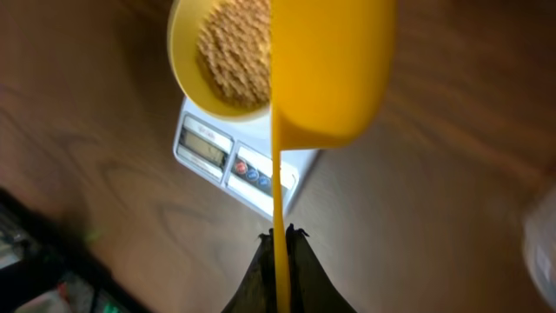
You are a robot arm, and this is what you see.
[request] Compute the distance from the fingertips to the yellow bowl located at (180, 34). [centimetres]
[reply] About 20.5 cm.
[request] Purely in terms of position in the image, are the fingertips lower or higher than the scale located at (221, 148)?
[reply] Lower.
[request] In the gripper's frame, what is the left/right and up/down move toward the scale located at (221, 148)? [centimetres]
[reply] Left by 5.9 cm, then down by 4.7 cm.
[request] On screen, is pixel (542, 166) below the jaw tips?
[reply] No.
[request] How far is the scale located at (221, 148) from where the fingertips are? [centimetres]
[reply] About 21.8 cm.
